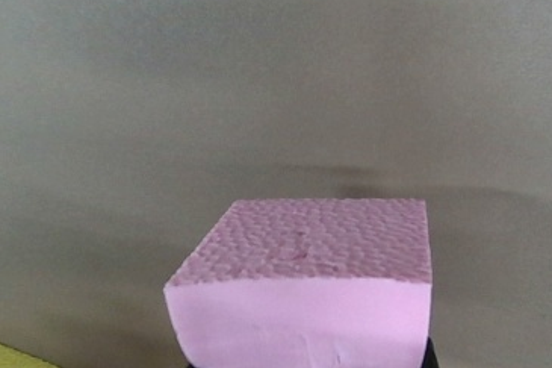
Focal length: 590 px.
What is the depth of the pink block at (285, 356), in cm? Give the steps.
Actual size ≈ 5.2 cm
Edges: (188, 356), (421, 356)
Apparent size = 421 - 188 = 233 px
Depth = focal length · actual size / apparent size = 590 · 5.2 / 233 = 13.2 cm
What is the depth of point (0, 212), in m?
0.257
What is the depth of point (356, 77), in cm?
21.6
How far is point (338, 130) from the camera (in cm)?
22.2
